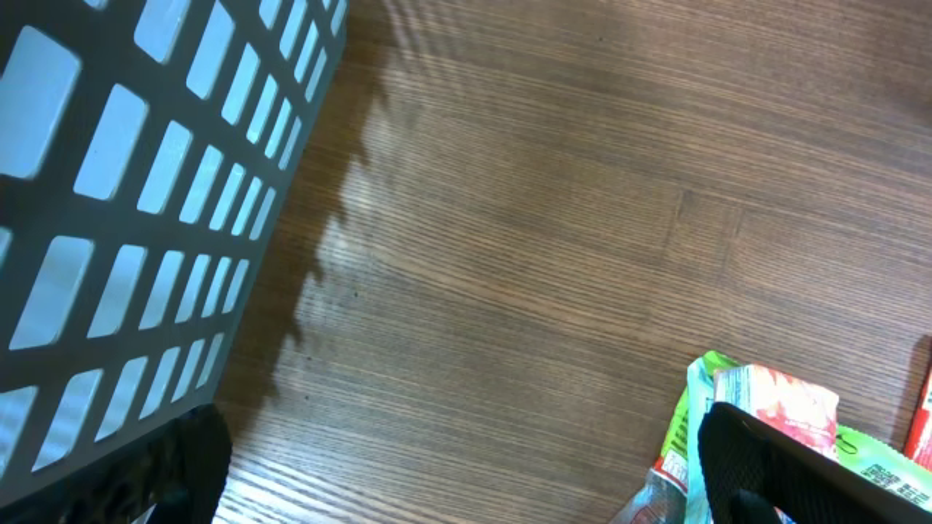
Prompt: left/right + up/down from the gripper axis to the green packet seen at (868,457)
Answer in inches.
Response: Right: 8.5 inches / down: 5.2 inches.

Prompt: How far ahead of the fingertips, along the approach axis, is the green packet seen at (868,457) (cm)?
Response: 11.0 centimeters.

